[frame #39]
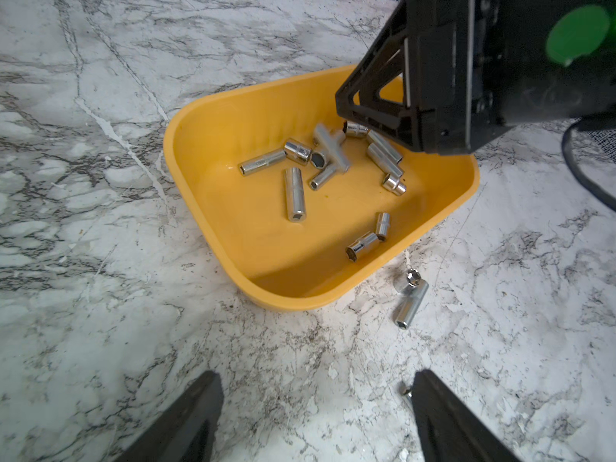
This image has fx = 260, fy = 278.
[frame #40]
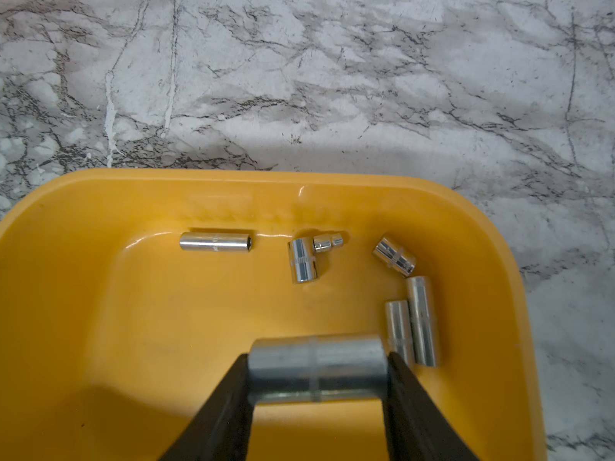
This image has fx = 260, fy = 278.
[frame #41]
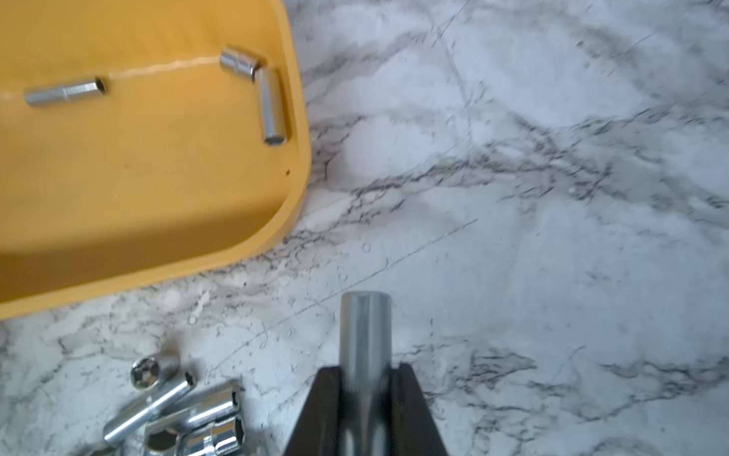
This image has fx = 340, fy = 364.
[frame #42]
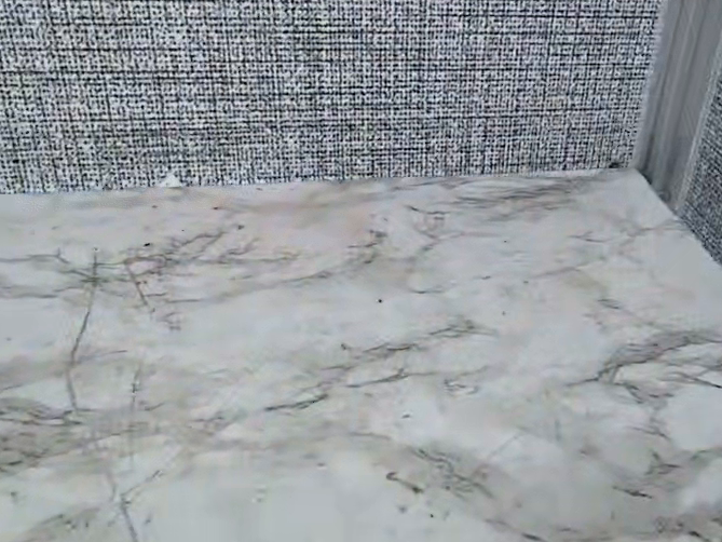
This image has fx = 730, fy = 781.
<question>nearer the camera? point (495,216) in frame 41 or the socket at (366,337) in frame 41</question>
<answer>socket at (366,337) in frame 41</answer>
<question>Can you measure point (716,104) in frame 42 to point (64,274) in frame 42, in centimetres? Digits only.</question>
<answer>45.4</answer>
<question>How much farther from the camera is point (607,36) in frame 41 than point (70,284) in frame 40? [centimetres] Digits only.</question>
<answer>10.6</answer>
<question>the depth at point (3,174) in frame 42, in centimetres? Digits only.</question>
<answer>54.2</answer>
